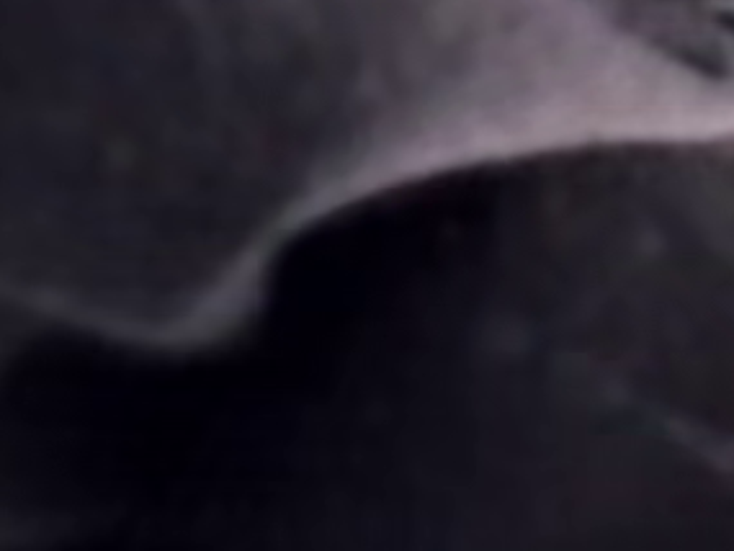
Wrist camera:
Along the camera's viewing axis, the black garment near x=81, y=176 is 5.3 centimeters out.
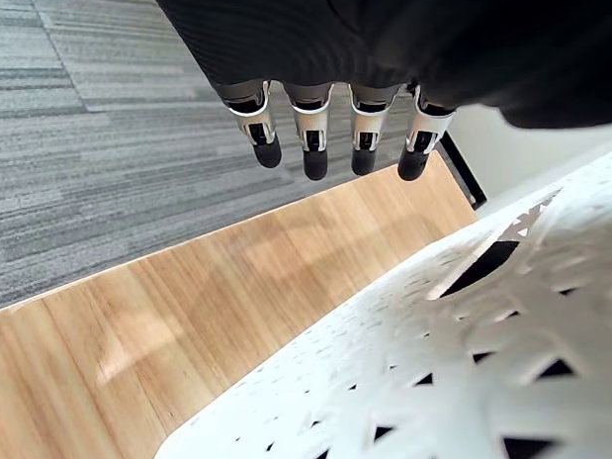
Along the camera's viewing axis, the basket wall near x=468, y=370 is 4.7 centimeters out.
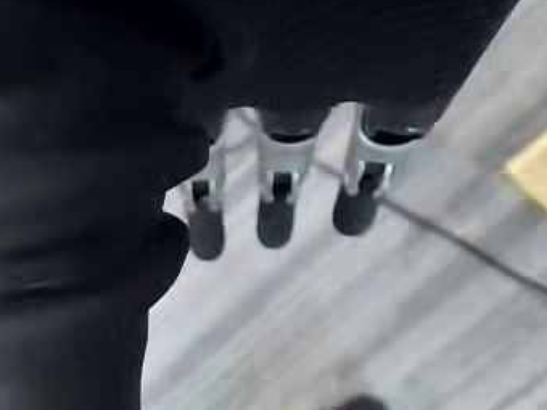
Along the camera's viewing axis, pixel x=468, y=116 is 56.0 centimeters out.
